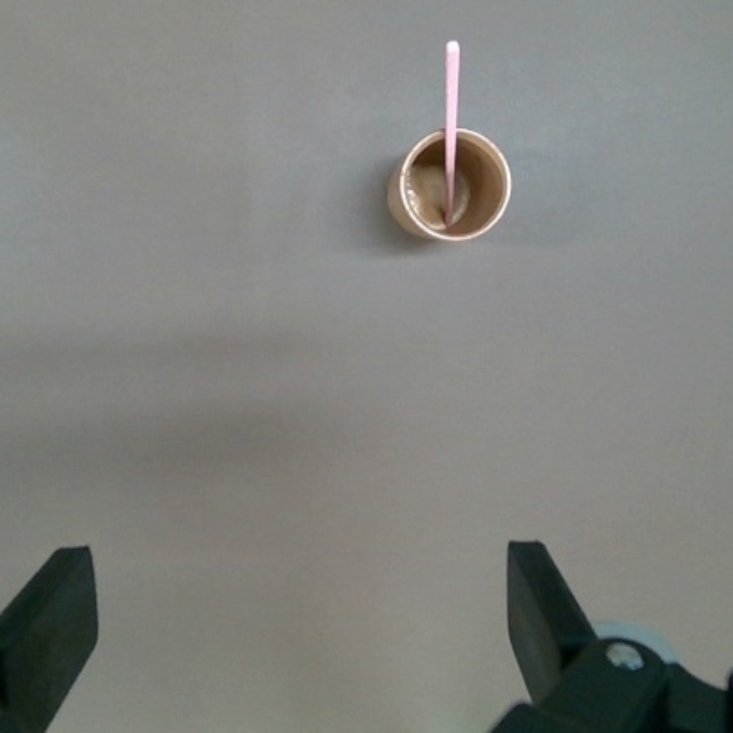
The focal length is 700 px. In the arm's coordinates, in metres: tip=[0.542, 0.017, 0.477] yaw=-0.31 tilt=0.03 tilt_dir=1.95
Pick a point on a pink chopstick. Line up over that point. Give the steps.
Pink chopstick: at (455, 46)
Going straight down, the gripper lands at: (342, 319)
Error right in the image ≈ 0.079 m
Error up in the image ≈ 0.195 m
Image right, in the arm's axes = (cos(yaw), sin(yaw)) = (cos(-0.31), sin(-0.31)) = (0.952, -0.305)
Image up, in the arm's axes = (-sin(yaw), cos(yaw)) = (0.305, 0.952)
Move = error right × image right + error up × image up = 0.079 × (0.952, -0.305) + 0.195 × (0.305, 0.952) = (0.135, 0.162) m
Goal = tip + move = (0.542, 0.017) + (0.135, 0.162) = (0.677, 0.179) m
Length of the move = √(0.135² + 0.162²) = 0.211 m
Lined up before moving (within 0.02 m)? 0.211 ≥ 0.02, so no
